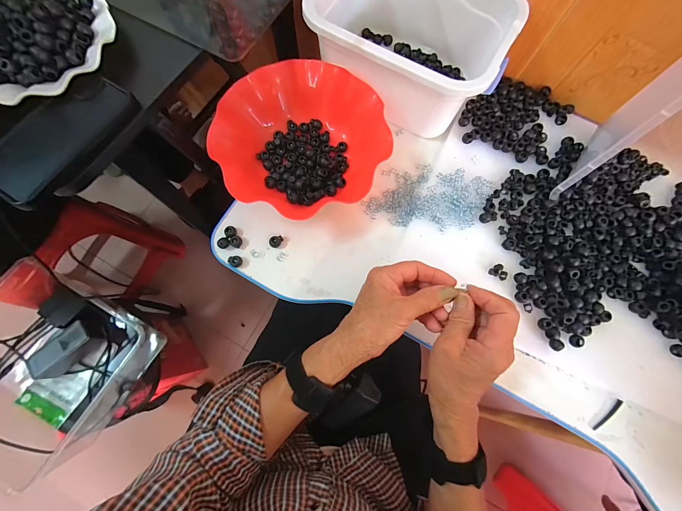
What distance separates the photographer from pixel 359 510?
30.5 centimetres

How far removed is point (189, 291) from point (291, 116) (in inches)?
31.68

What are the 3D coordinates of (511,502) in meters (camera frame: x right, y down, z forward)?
(0.470, 0.683, 0.803)

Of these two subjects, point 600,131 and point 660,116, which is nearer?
point 660,116

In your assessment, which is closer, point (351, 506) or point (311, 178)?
point (351, 506)

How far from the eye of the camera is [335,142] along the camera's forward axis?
0.439 metres

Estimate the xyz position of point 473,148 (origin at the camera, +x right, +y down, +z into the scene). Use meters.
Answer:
(0.197, -0.158, 0.432)

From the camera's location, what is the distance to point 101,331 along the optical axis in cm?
62.7

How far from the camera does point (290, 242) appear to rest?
404 millimetres

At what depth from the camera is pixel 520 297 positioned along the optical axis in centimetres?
37.8

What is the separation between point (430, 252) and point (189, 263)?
2.981 ft

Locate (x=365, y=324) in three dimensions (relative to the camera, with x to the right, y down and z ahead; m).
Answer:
(0.023, 0.066, 0.277)

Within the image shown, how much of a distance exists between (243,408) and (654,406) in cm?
48.6

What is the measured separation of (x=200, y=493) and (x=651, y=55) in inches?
27.56

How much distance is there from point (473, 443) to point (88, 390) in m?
0.760

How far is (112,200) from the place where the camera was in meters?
1.123

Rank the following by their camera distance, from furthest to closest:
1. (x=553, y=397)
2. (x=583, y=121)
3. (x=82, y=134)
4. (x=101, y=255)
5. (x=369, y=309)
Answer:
1. (x=101, y=255)
2. (x=583, y=121)
3. (x=553, y=397)
4. (x=82, y=134)
5. (x=369, y=309)

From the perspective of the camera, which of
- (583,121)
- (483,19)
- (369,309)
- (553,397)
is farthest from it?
(583,121)

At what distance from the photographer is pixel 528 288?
1.243 ft

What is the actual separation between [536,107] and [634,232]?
0.741ft

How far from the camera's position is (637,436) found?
352mm

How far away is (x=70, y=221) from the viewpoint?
0.677 metres

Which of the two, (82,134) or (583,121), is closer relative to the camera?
(82,134)
